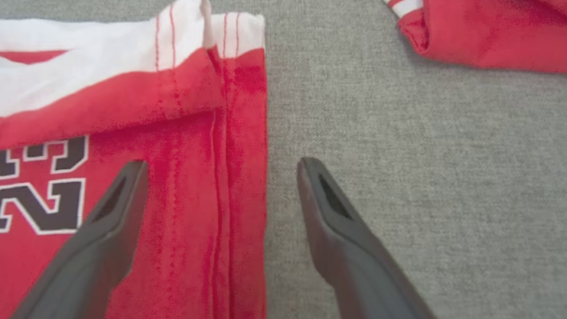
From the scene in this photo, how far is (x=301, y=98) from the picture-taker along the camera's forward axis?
0.144 m

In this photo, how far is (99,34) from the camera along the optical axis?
0.467 ft

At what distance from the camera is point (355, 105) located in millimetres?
144

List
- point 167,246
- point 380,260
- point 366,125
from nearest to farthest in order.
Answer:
1. point 380,260
2. point 167,246
3. point 366,125

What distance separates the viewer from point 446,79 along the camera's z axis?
0.152 metres

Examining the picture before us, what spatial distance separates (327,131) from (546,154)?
0.074 meters

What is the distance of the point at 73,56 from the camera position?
0.130 m

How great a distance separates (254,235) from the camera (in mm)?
119

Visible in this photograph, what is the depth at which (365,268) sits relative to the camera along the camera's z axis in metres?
0.076

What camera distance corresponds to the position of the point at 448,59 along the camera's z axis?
0.492ft

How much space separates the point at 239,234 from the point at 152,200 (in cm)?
3.1

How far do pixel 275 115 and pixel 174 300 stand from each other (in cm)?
7.2

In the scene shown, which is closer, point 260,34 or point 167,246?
point 167,246

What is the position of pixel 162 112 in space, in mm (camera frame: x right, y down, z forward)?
(-40, -16, 122)

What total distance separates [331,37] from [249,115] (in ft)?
0.175

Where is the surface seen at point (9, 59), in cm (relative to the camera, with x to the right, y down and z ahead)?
(-10.9, -4.0, 13.7)

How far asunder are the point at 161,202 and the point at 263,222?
0.113ft

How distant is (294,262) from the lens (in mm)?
117

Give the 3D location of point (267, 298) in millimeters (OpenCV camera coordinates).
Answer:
(-5, 41, 112)

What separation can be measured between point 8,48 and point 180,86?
8.4 centimetres

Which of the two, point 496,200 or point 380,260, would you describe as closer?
point 380,260

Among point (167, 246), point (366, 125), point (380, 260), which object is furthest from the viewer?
point (366, 125)
